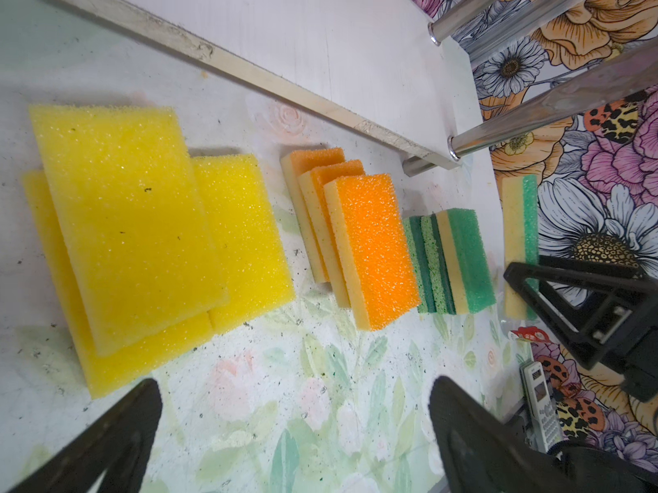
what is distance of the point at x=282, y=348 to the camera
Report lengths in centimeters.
Close to 23.0 cm.
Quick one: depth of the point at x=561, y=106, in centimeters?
It's about 29.4 cm away.
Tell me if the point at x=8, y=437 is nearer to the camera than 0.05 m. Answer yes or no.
No.
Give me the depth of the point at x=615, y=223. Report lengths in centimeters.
Roughly 59.6 cm from the viewpoint.
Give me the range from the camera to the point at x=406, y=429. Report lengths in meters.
Its depth is about 0.320 m.
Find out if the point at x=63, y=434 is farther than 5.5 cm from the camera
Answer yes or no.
Yes.
